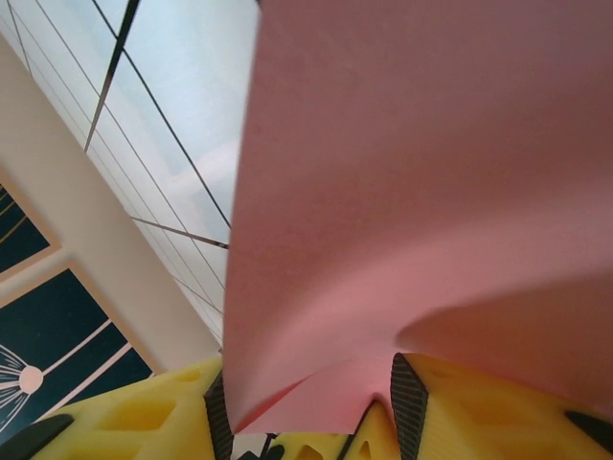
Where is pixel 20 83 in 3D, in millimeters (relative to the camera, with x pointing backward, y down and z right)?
(-526, -211, -401)

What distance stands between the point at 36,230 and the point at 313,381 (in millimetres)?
606

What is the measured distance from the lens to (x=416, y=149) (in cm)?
6.3

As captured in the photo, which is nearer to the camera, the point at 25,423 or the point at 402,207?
the point at 402,207

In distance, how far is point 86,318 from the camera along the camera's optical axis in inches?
23.78

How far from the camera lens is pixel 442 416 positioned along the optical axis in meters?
0.064

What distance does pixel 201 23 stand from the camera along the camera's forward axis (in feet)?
0.304

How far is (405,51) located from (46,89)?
500mm

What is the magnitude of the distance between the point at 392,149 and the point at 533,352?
0.046 m

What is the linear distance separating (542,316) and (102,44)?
19.1 cm

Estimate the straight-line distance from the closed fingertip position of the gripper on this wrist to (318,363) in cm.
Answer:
1.1

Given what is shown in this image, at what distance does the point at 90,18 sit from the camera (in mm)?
157

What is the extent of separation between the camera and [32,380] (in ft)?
1.881

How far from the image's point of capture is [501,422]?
0.066 metres

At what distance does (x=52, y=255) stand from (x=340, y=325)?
0.619 metres

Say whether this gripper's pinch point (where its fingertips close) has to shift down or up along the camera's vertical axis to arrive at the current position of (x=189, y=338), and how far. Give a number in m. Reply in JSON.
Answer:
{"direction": "down", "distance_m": 0.158}

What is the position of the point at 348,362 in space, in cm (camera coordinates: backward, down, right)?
(-11.1, 3.8, 1.2)

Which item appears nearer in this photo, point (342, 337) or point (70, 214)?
point (342, 337)

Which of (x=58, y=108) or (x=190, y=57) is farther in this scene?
(x=58, y=108)

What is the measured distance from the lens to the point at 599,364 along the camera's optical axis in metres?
0.061

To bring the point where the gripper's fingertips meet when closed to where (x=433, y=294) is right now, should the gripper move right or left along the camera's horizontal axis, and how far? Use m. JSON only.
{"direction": "right", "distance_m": 0.025}

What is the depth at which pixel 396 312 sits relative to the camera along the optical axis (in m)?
0.090

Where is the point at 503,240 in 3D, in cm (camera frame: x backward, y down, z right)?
(-6.1, 0.1, 3.2)

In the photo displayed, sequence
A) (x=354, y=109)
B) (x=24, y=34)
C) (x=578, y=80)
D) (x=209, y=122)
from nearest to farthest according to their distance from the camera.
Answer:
1. (x=578, y=80)
2. (x=354, y=109)
3. (x=209, y=122)
4. (x=24, y=34)

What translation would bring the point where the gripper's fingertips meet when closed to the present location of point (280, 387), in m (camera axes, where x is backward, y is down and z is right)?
(-0.004, 0.005, -0.009)

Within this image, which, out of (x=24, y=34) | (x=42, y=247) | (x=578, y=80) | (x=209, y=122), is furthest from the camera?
(x=42, y=247)

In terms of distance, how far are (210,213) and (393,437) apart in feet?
0.424
